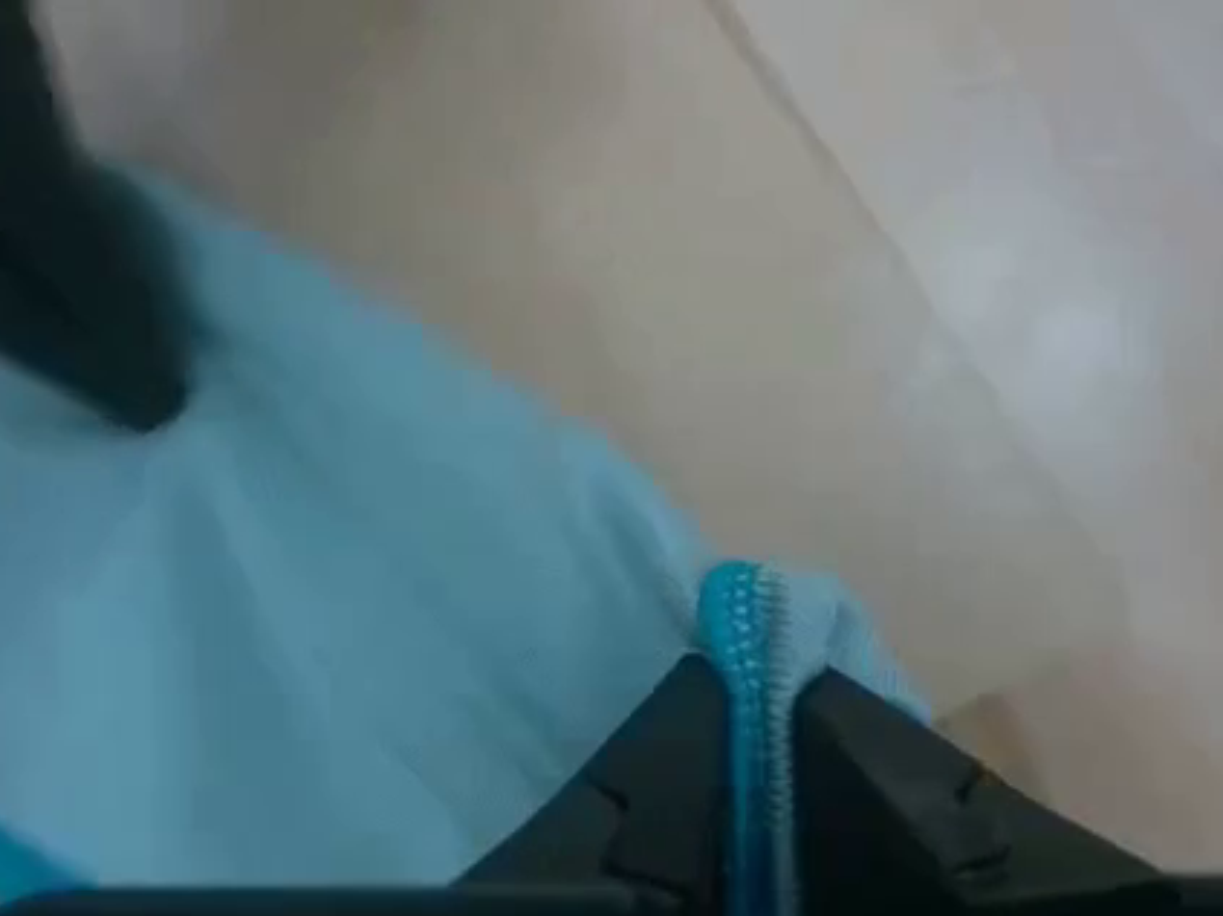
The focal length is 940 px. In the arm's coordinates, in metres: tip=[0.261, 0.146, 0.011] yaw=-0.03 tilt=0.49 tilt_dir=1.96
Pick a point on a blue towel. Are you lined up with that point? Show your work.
Blue towel: pixel (238, 648)
Where the gripper would land: (769, 669)
Error right in the image ≈ -0.083 m
Error up in the image ≈ 0.003 m
Image right, in the arm's axes = (cos(yaw), sin(yaw)) = (cos(-0.03), sin(-0.03)) = (1.000, -0.030)
Image up, in the arm's axes = (-sin(yaw), cos(yaw)) = (0.030, 1.000)
Move = error right · image right + error up · image up = -0.083 · (1.000, -0.030) + 0.003 · (0.030, 1.000) = (-0.083, 0.005) m
Target = tip + move = (0.261, 0.146) + (-0.083, 0.005) = (0.178, 0.151) m
Length of the move = √((-0.083)² + 0.005²) = 0.083 m
Lined up (within 0.02 m)? 0.083 ≥ 0.02, so no
